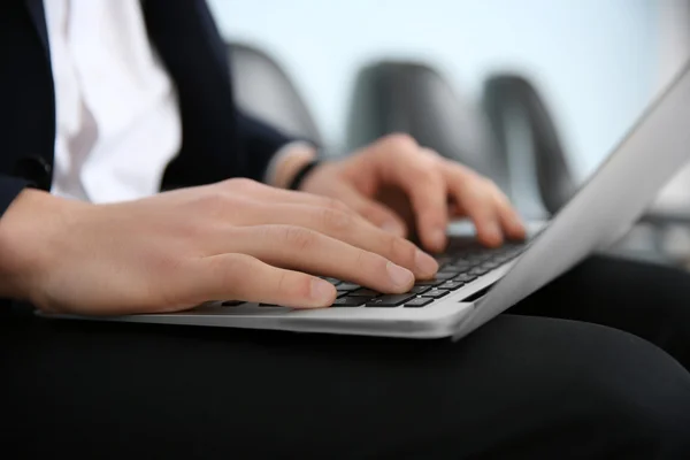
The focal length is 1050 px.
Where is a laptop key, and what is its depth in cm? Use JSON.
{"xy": [390, 300], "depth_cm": 60.9}
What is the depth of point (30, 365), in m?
0.631
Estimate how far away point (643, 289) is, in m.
0.808
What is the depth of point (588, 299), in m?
0.811
